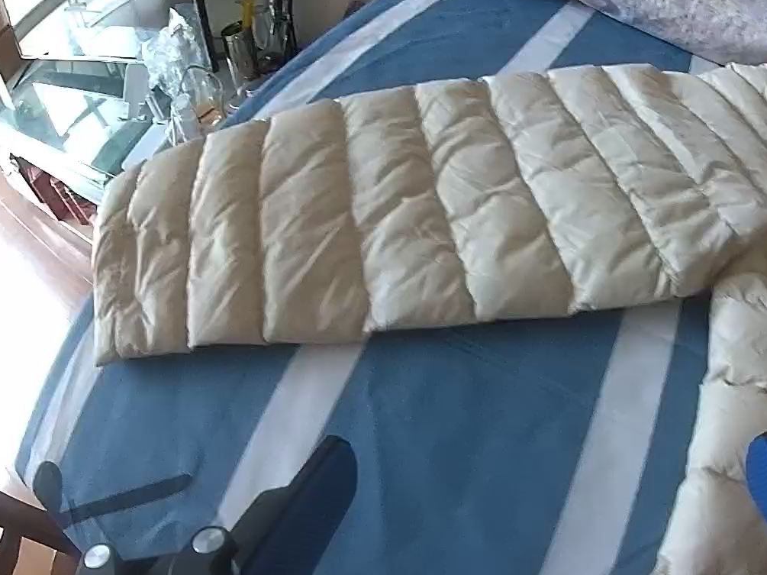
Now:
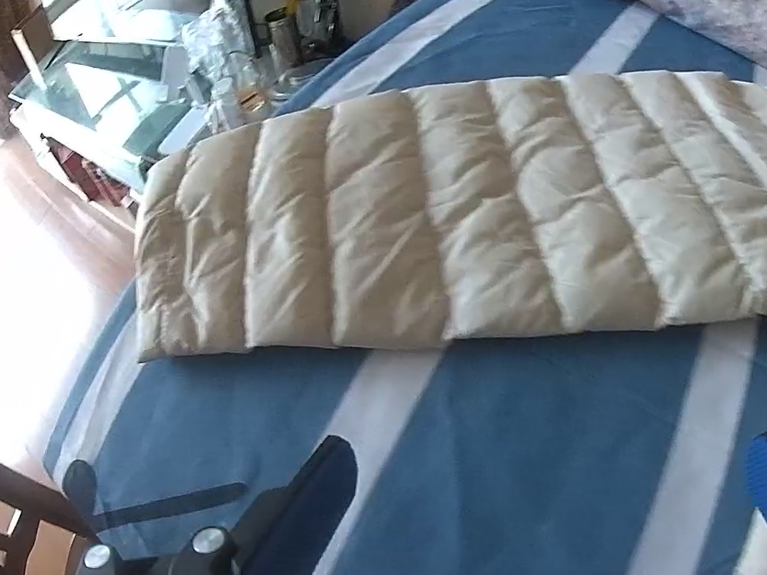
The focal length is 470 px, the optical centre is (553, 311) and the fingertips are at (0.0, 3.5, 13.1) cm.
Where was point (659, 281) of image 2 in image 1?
[571, 268]
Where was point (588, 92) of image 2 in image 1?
[511, 91]
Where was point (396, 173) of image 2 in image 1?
[323, 178]
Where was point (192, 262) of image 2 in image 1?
[141, 270]
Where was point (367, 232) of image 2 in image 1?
[294, 235]
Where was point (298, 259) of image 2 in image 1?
[232, 263]
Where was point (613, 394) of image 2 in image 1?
[529, 380]
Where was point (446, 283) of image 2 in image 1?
[366, 279]
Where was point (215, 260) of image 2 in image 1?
[161, 268]
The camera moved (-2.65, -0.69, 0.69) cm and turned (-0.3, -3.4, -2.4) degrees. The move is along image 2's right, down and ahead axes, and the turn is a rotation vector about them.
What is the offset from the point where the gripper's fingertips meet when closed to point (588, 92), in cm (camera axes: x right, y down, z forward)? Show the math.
Same point in image 1: (511, 91)
Lens distortion: too large to triangulate
Depth by eye ≈ 26.7 cm
Right of the camera ≈ 2.1 cm
Down from the camera ≈ -13.4 cm
From the fingertips = (right, down, depth) - fingertips = (2.1, -13.4, 26.7) - (0.0, 3.5, 13.1) = (2.1, -16.9, 13.6) cm
Would closing now pinch that exact spot? no
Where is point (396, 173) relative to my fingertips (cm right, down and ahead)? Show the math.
Same point in image 1: (323, 178)
Lens distortion: too large to triangulate
Depth by eye ≈ 21.6 cm
Right of the camera ≈ -7.8 cm
Down from the camera ≈ -6.8 cm
From the fingertips = (right, down, depth) - fingertips = (-7.8, -6.8, 21.6) - (0.0, 3.5, 13.1) = (-7.8, -10.3, 8.5) cm
Would closing now pinch that exact spot? no
